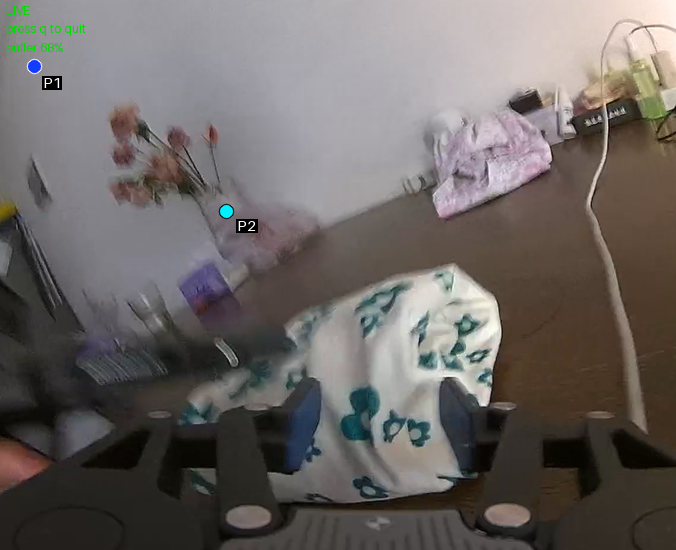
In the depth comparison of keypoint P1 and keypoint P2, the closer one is keypoint P2.
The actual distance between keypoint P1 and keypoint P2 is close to 152.2 cm.
